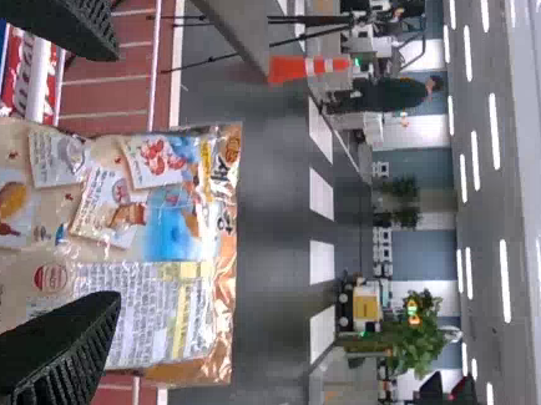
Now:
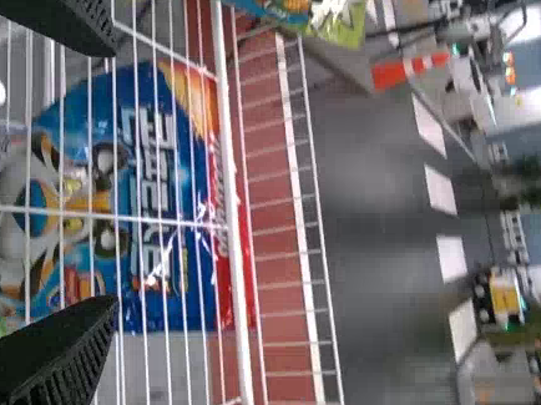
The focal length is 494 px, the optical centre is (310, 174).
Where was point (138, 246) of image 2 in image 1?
out of view
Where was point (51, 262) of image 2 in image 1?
out of view
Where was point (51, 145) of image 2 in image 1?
out of view
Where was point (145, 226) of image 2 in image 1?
out of view
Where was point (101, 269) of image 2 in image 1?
out of view
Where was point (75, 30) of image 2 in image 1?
on the gripper
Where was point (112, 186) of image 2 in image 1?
out of view
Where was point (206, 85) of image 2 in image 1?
out of view
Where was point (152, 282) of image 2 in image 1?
out of view
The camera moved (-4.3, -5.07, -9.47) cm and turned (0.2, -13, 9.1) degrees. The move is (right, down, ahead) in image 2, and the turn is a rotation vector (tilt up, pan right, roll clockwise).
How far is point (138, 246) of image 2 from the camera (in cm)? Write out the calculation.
In image 1: out of view, so can't triangulate
Depth by eye ≈ 46.1 cm
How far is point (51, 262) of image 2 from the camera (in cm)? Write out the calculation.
In image 1: out of view, so can't triangulate
Depth by eye ≈ 45.8 cm
